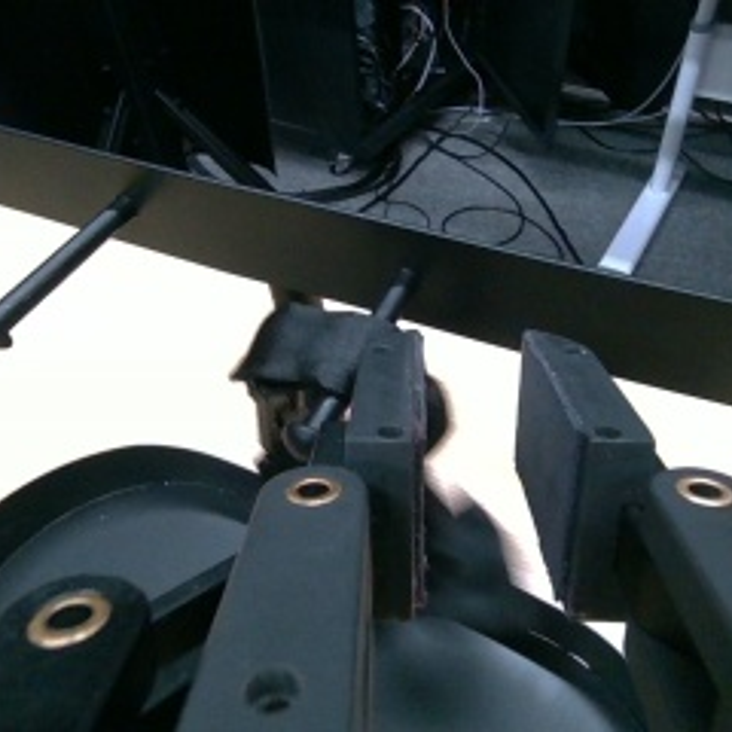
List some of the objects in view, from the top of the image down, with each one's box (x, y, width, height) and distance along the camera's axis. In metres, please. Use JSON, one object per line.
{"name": "white metal desk leg", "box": [598, 0, 119, 274], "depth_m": 1.417}
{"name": "black computer tower", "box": [256, 0, 144, 156], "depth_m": 1.433}
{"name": "black cable", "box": [293, 146, 110, 58], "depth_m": 1.681}

